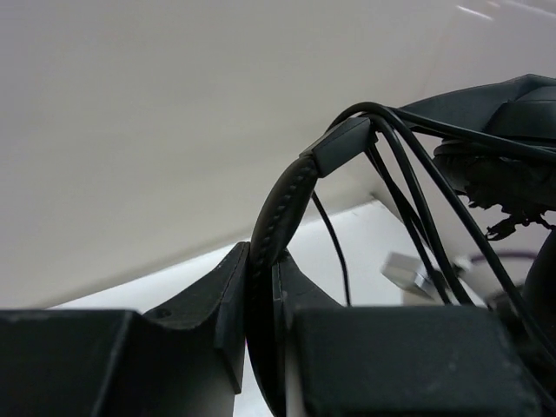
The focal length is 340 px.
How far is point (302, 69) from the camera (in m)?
0.59
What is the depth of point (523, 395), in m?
0.03
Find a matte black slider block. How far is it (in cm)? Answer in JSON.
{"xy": [348, 139], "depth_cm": 11.9}
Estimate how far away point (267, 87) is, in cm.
58.0
